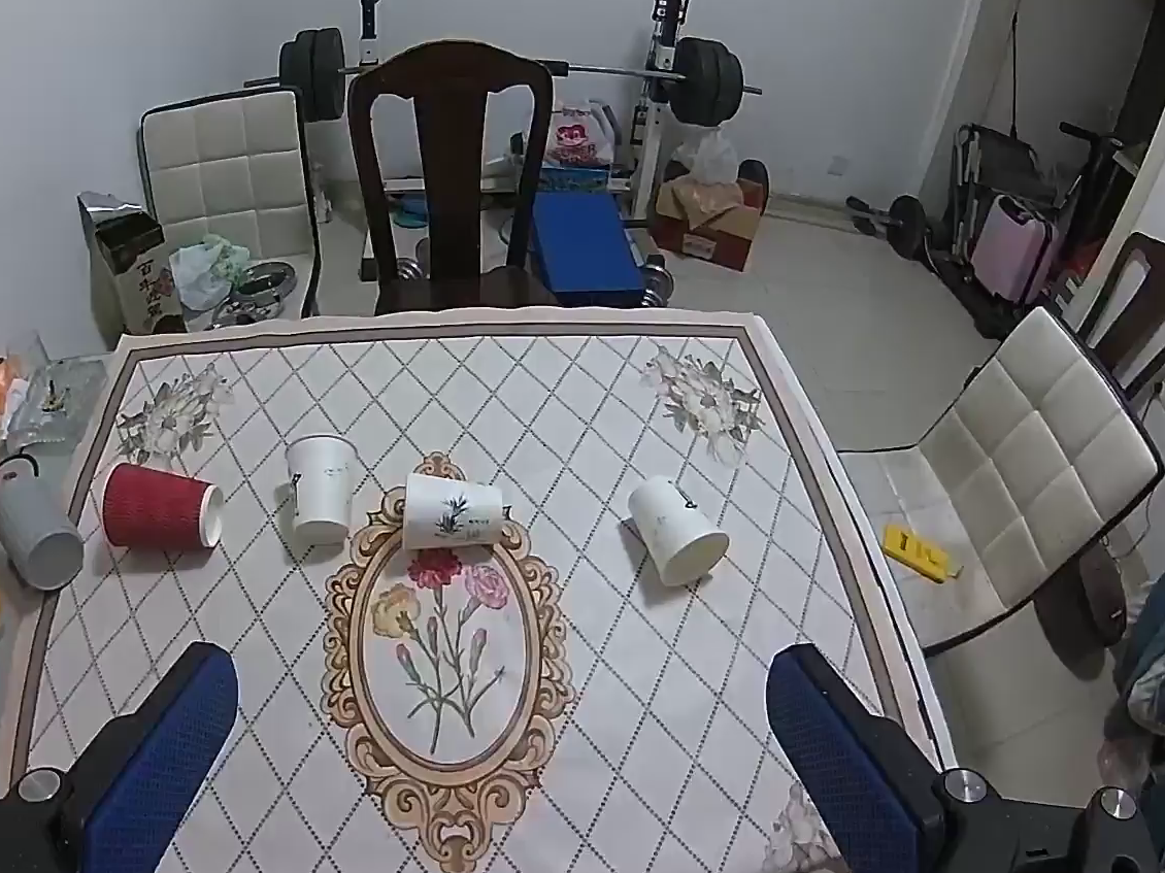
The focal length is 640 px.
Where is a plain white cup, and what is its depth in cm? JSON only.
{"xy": [320, 461], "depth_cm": 57.1}
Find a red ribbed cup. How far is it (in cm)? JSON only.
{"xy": [154, 507], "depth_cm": 52.6}
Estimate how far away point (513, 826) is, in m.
0.436
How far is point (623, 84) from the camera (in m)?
2.084
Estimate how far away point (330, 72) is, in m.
1.666
